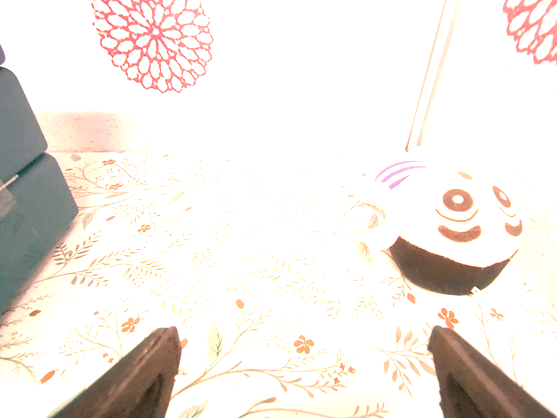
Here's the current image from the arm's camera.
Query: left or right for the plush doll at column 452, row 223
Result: Easy: right.
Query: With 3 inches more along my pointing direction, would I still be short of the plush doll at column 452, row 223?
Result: yes
